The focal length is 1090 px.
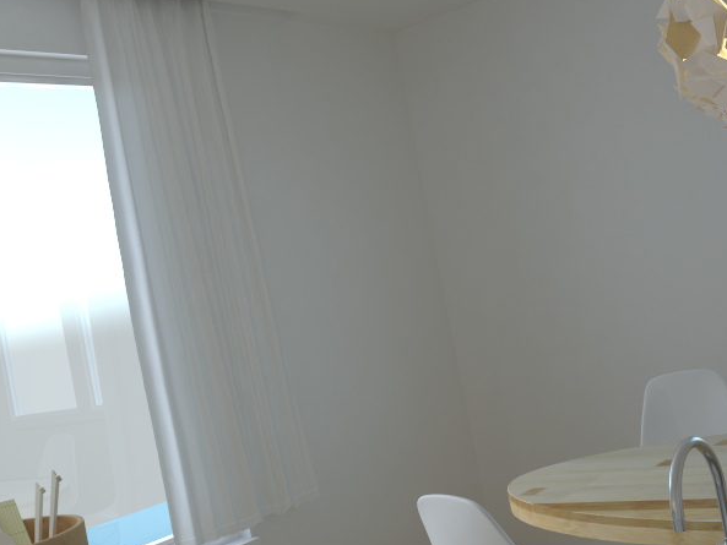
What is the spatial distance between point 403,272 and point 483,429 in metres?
0.92

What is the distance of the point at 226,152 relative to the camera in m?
4.40

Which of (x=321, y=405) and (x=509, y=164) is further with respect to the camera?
(x=509, y=164)

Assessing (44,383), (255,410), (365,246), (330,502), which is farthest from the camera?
(365,246)

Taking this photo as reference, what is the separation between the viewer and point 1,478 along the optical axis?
350cm

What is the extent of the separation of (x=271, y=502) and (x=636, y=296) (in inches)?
76.8

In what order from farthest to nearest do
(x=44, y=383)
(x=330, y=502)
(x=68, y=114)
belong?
(x=330, y=502), (x=68, y=114), (x=44, y=383)

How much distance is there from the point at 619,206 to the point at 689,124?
0.48 m

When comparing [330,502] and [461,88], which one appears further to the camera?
[461,88]

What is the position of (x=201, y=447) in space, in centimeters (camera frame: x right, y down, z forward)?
(-59, 64, 396)

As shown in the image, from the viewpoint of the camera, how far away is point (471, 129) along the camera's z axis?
544 centimetres

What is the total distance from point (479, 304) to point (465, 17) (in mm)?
1425

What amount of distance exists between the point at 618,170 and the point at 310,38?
154 centimetres

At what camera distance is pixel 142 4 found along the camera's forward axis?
4177mm

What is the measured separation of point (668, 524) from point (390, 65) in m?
3.40

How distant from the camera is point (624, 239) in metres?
5.03

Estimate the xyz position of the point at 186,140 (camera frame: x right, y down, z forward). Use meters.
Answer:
(-0.69, -0.52, 4.23)

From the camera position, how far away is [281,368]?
4.42 m

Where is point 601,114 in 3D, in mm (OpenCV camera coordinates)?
(1081, -722, 5034)

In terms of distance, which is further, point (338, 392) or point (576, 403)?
point (576, 403)

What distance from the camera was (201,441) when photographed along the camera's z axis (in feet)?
13.0

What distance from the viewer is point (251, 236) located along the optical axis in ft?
14.5

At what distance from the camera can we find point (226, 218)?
4.31 m
